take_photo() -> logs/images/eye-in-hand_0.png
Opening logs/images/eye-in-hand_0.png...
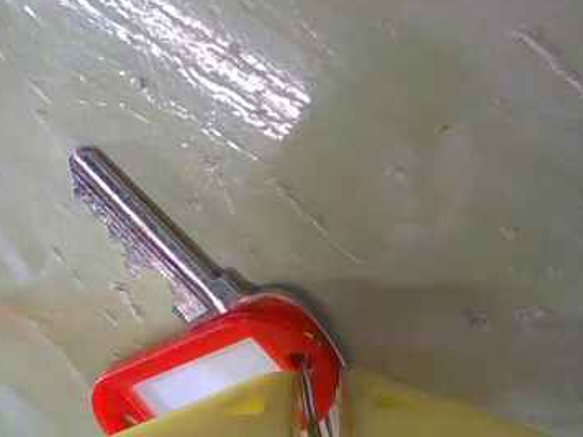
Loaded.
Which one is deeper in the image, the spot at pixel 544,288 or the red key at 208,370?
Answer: The red key at 208,370 is farther.
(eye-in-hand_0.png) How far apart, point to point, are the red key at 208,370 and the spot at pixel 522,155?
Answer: approx 6.0 centimeters
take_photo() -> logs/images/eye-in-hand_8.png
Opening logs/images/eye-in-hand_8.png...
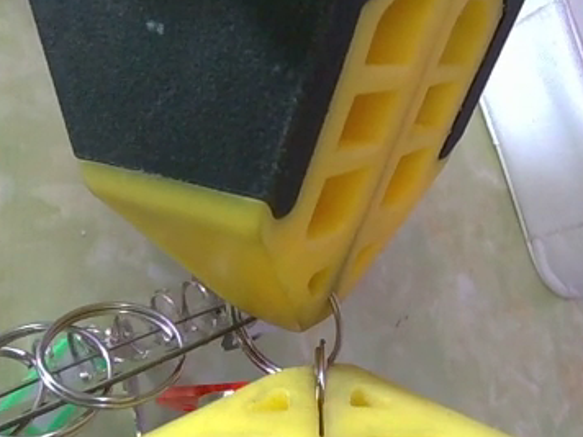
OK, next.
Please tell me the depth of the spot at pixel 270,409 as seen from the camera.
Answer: 8.2 centimeters, roughly.
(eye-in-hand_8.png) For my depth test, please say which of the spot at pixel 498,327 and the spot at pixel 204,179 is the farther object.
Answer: The spot at pixel 498,327, by depth.
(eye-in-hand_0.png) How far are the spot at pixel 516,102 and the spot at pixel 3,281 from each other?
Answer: They're about 8.9 centimeters apart.
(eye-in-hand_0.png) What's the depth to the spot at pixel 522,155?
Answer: 7.8 centimeters.
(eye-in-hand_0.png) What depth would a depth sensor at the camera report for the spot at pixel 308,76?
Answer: Roughly 8.1 centimeters.
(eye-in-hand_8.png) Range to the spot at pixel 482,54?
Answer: About 9.5 centimeters.
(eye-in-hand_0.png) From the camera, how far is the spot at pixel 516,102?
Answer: Somewhere near 7.6 centimeters.
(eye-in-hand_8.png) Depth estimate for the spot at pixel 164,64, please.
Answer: It's about 7.3 centimeters away.
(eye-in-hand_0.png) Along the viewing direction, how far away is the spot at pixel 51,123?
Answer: Its depth is about 9.5 centimeters.
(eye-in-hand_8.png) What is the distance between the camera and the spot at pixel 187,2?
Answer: The spot at pixel 187,2 sits about 6.8 centimeters away.
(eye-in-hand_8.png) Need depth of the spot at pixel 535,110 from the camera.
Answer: It's roughly 45.3 centimeters from the lens.
